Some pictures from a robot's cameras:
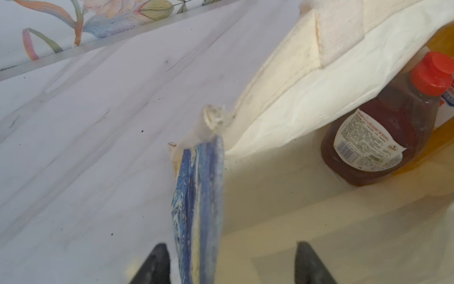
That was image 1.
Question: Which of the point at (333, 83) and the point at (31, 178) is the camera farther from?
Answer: the point at (31, 178)

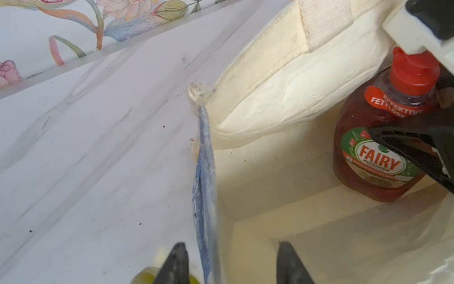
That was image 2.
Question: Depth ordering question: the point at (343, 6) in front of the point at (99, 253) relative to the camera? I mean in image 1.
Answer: yes

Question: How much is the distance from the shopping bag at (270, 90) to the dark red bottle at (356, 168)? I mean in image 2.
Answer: 14.5 cm

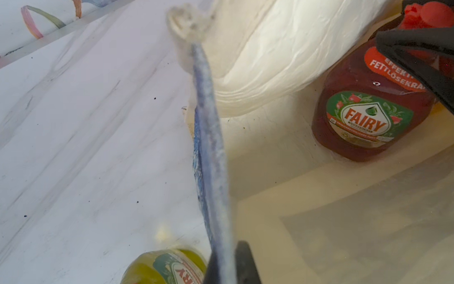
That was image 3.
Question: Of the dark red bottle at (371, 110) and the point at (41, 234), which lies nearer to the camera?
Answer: the dark red bottle at (371, 110)

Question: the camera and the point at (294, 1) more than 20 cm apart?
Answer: no

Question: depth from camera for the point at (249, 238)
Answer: 30.8 cm

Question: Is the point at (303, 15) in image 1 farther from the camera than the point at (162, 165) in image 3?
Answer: no

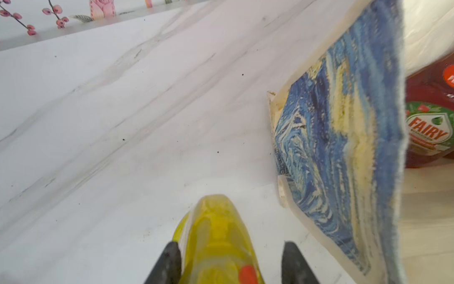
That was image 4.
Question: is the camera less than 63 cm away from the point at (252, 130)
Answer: yes

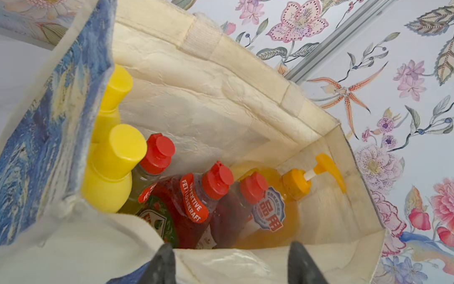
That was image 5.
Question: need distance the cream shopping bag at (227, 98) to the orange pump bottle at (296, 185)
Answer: 14.3 cm

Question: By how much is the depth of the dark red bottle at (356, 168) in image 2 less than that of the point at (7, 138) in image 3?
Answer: 11.1 cm

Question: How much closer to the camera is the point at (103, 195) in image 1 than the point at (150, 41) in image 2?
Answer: 11.6 cm

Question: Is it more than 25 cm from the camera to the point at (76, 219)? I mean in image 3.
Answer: yes

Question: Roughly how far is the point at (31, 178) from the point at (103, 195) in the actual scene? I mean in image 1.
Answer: 10.0 cm

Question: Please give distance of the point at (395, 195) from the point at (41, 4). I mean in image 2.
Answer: 53.5 cm

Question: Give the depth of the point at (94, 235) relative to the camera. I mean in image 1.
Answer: 36.5 cm

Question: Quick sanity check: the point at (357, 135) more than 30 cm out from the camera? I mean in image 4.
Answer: no

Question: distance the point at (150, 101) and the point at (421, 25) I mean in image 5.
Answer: 72.1 cm

